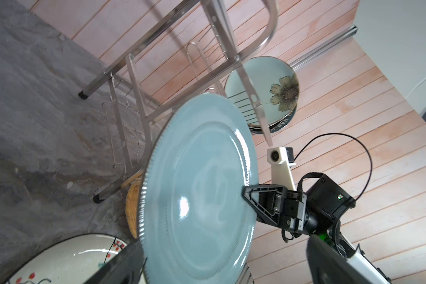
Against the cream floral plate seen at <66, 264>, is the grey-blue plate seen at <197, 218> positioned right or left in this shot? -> Right
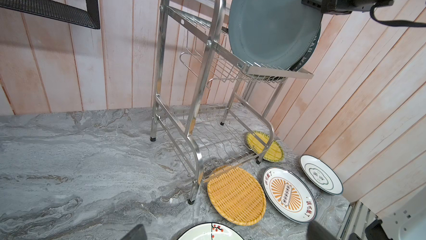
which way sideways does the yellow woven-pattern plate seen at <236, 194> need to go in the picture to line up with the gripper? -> Left
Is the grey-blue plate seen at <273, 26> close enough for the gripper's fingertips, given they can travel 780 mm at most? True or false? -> True
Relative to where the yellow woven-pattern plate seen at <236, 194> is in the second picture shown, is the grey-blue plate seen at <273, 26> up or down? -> Up
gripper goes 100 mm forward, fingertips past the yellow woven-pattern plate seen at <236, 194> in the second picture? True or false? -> False
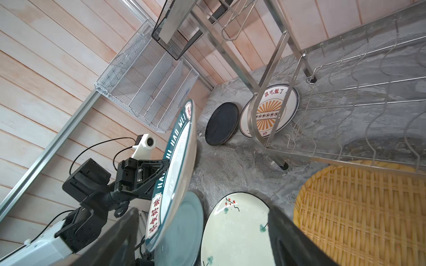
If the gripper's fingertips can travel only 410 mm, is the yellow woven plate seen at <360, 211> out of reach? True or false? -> False
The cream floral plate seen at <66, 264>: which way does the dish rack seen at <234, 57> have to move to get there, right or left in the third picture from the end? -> Left
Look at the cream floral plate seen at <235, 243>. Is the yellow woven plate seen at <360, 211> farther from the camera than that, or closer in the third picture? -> Closer
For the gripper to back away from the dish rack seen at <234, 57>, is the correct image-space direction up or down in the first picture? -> Down
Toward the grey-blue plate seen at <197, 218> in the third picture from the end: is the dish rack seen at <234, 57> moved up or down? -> Down
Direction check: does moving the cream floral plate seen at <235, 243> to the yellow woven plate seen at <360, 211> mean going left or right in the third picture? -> Right
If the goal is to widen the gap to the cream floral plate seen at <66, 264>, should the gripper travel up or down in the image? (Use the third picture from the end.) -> Up
